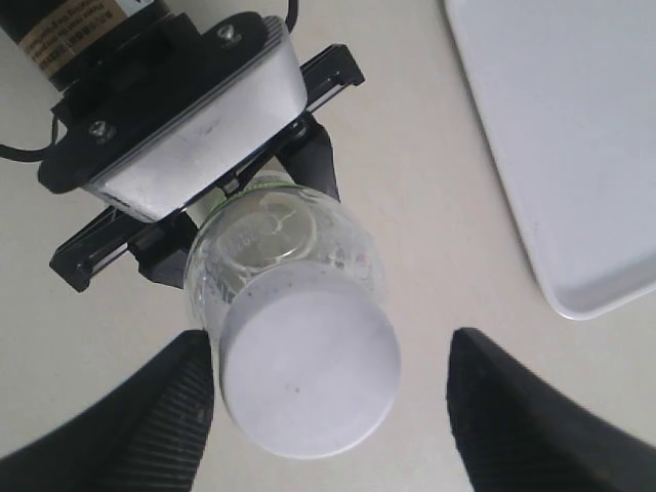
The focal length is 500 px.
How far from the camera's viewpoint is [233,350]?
0.338ft

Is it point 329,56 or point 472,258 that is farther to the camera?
point 472,258

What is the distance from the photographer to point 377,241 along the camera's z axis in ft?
1.066

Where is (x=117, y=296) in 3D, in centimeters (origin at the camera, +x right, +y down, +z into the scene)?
(-12.4, 4.3, 30.1)

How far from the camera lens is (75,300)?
11.71 inches

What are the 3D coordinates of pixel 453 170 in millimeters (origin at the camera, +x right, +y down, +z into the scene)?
(83, -35, 329)

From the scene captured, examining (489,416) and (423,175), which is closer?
(489,416)

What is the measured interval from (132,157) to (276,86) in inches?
1.78

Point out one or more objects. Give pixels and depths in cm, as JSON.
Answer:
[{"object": "bottle cap", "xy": [311, 384], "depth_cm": 10.5}]

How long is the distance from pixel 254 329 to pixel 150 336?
228 millimetres

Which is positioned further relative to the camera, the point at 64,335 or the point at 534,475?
the point at 64,335

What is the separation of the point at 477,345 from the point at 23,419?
298 mm

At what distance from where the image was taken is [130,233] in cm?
22.5

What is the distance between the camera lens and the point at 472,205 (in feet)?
1.093

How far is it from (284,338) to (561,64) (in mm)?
309

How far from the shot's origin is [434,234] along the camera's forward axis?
1.085 feet

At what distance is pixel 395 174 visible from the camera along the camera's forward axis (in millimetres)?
323

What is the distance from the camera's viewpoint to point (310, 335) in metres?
0.104
